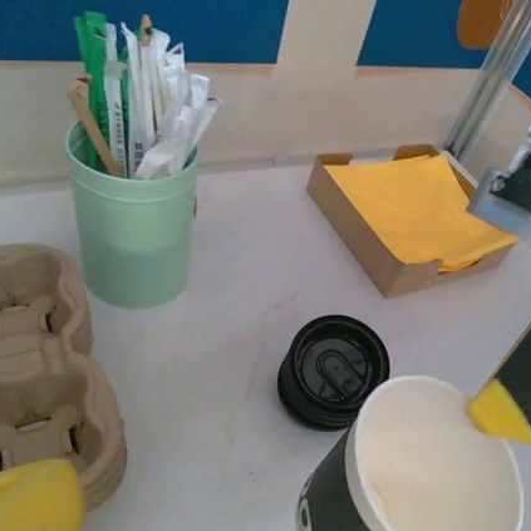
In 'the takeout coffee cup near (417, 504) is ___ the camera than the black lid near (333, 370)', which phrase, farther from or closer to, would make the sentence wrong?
farther from
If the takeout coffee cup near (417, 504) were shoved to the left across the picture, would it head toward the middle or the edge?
the middle
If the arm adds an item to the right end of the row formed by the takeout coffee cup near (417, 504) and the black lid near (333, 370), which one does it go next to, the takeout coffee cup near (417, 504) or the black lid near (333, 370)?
the takeout coffee cup
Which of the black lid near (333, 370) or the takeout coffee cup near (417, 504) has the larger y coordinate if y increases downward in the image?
the takeout coffee cup
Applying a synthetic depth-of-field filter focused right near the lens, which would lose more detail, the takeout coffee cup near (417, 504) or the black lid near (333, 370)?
the black lid
